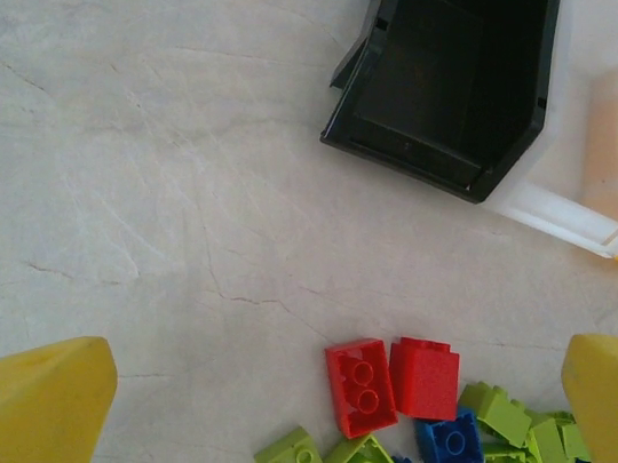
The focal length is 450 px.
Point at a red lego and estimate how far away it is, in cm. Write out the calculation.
Location: (357, 365)
Edge pixels: (352, 342), (369, 432)
Apparent size = sqrt((369 - 352)**2 + (432 - 342)**2) = 92 px
True size ~ 5.1 cm
Distance from the camera = focal length * true size / apparent size = 450 * 5.1 / 92 = 24.9 cm
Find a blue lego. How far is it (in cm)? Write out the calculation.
Location: (444, 440)
Edge pixels: (419, 445), (477, 433)
Apparent size = sqrt((477 - 419)**2 + (445 - 433)**2) = 59 px
True size ~ 3.7 cm
Distance from the camera = focal length * true size / apparent size = 450 * 3.7 / 59 = 28.2 cm
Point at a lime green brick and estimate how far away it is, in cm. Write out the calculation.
Location: (505, 417)
Edge pixels: (483, 429), (509, 399)
Apparent size = sqrt((509 - 483)**2 + (429 - 399)**2) = 40 px
True size ~ 2.4 cm
Distance from the camera = focal length * true size / apparent size = 450 * 2.4 / 40 = 27.0 cm
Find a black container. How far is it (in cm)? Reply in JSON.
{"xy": [444, 74], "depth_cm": 35.3}
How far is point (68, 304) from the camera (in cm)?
23.9
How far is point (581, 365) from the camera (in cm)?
8.8
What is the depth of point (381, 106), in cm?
32.6
